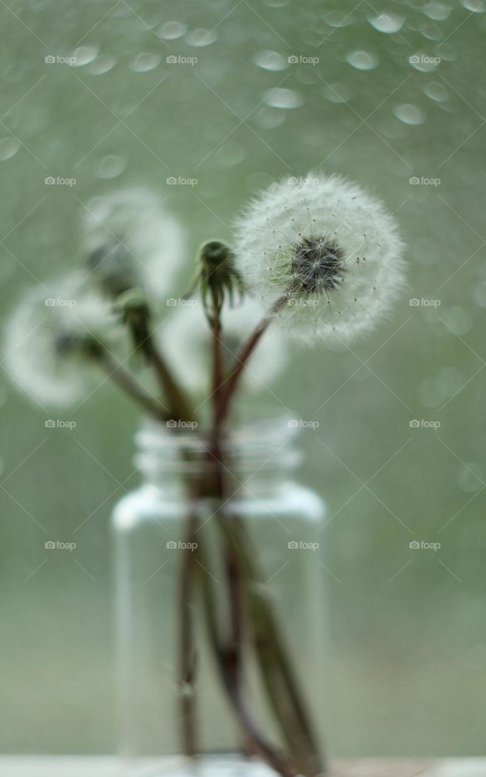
So how long's the jar rim at (234, 447) (cm)?

4.0 cm

